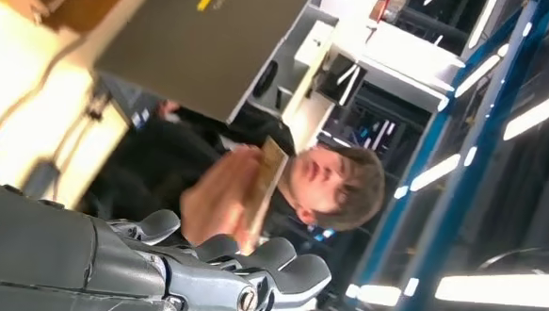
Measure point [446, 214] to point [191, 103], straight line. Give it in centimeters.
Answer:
Roughly 460.3 cm in a straight line.
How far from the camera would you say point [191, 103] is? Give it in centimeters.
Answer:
It's about 48.9 cm away.
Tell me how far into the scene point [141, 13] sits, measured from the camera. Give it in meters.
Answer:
Approximately 0.582 m.
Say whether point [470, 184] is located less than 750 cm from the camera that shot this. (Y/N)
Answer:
Y
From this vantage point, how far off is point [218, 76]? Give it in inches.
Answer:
About 19.5 in.
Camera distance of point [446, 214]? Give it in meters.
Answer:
Roughly 4.612 m.
